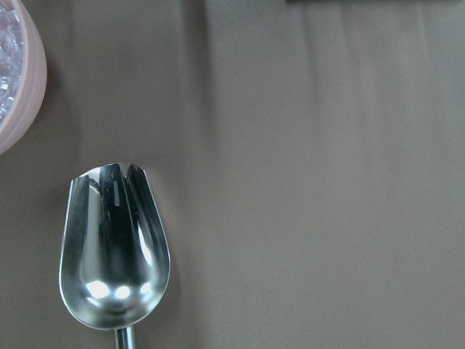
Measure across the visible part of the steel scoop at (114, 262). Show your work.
Real span ~ 14.3 cm
Opposite edges: (108, 329), (124, 166)
Span in pixels = sqrt((124 - 108)**2 + (329 - 166)**2) = 164 px
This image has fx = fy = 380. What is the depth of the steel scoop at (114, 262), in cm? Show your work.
Distance from the camera = focal length * real span / span in pixels = 380 * 14.3 / 164 = 33.1 cm
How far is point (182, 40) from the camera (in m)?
0.392
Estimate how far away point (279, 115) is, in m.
0.391
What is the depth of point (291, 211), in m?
0.385
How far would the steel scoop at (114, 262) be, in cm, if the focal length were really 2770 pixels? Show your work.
Distance from the camera = focal length * real span / span in pixels = 2770 * 14.3 / 164 = 241.5 cm
